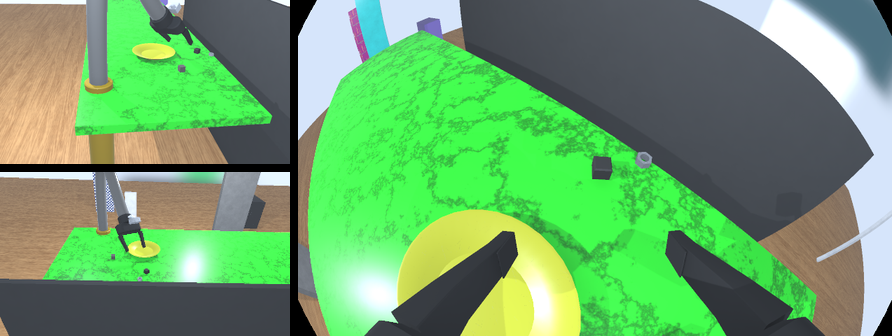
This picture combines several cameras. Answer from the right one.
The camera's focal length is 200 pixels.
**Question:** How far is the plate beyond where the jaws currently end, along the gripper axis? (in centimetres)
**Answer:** 1.5 centimetres

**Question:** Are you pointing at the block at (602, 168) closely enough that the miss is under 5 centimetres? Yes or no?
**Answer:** Yes

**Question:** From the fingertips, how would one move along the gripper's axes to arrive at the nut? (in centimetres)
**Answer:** Right: 7.1 centimetres; up: 4.1 centimetres; forward: 14.9 centimetres

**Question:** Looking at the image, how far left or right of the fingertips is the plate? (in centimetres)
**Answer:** Left: 6.6 centimetres

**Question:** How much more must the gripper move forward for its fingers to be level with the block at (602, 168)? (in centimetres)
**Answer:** 10.7 centimetres

